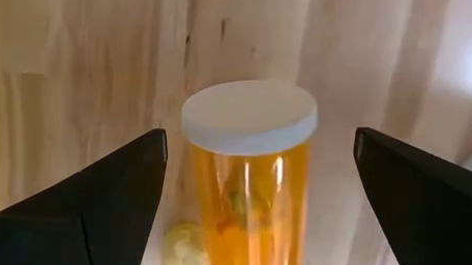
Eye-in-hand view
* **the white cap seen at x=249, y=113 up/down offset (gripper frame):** up by 0.3 inches
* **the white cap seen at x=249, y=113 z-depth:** 4.3 inches
